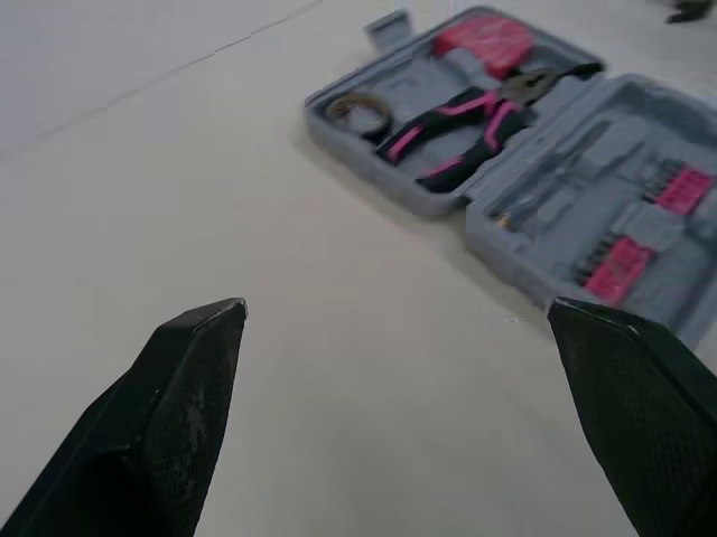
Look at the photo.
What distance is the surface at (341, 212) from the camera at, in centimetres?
roughly 24.6 cm
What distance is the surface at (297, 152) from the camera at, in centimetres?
roughly 27.2 cm
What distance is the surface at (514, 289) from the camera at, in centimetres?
roughly 22.4 cm
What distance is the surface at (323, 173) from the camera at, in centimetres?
roughly 26.3 cm
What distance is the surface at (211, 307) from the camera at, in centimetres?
roughly 9.0 cm
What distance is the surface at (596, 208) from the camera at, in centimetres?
roughly 24.5 cm
